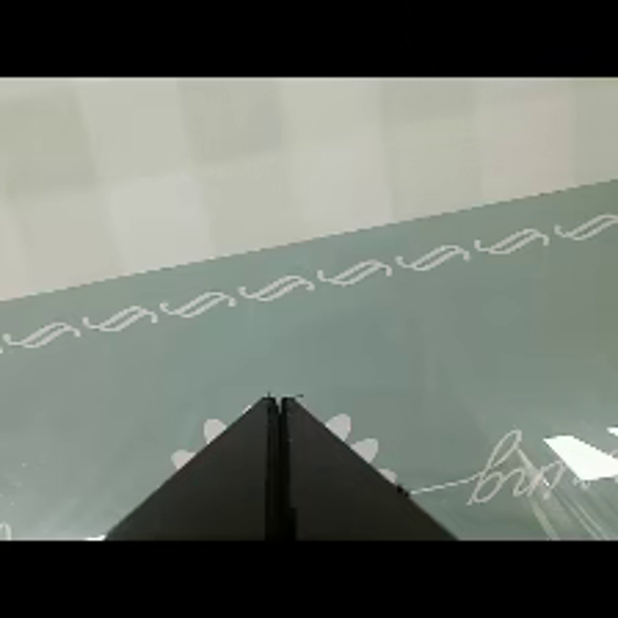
Input: How far away from the viewer does the spot at pixel 486,426 sit?
Output: Roughly 314 mm.
Input: Tell me the depth offset from the spot at pixel 406,155 to the spot at pixel 456,437.
Output: Roughly 41 mm.
Input: How far does the camera sit from the spot at pixel 481,307?
Output: That's 296 mm.
Input: Distance of the spot at pixel 434,503 from the lens?
Output: Depth: 324 mm.
